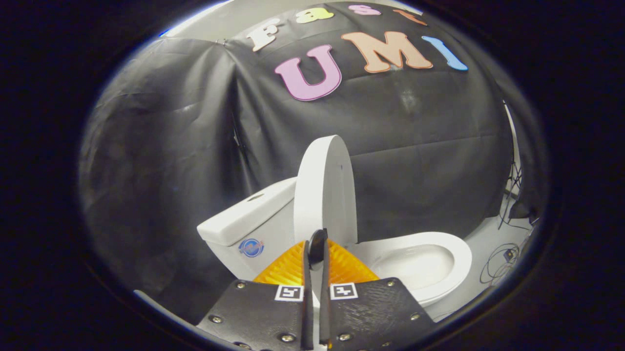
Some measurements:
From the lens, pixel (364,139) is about 0.64m away.
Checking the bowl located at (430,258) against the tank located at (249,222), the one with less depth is the tank.
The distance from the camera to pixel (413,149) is 0.58m.
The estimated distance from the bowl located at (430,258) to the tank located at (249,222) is 0.51m.
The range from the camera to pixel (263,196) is 0.37m.
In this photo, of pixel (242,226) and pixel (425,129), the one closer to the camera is pixel (242,226).
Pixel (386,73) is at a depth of 0.49m.
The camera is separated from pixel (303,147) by 0.75m.
